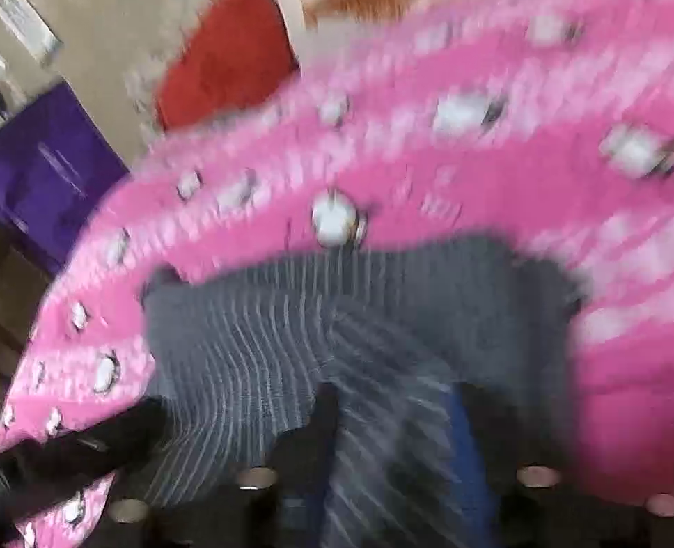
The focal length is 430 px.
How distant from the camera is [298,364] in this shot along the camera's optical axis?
0.654 feet

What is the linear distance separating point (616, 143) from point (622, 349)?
4.84 inches

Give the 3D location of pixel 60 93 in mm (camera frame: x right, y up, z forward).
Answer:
(-557, 355, 669)

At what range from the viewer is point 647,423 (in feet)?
0.44

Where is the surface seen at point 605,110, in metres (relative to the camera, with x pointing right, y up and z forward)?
(0.159, 0.102, 0.210)

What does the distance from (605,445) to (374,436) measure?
0.316 feet

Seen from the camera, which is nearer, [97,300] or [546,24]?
[546,24]

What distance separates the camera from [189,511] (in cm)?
7.5

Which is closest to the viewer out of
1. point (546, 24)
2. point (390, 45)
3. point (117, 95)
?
point (546, 24)

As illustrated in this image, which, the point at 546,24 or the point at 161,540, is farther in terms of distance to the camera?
the point at 546,24

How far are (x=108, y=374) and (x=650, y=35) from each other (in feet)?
1.81

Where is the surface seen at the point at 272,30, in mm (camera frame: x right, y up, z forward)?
(-145, 501, 781)

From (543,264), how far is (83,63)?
5.581 feet

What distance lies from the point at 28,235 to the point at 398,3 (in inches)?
32.09

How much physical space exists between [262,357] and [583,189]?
19.1 centimetres

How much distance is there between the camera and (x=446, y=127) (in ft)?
0.87

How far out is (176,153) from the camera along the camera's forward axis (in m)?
0.56

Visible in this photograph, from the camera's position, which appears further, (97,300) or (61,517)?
(97,300)

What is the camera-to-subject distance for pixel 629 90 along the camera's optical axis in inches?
8.09

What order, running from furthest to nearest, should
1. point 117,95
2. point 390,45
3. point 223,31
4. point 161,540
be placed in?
point 117,95, point 223,31, point 390,45, point 161,540

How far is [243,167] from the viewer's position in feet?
1.28

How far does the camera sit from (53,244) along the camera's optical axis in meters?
0.73

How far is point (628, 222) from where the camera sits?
17.7cm
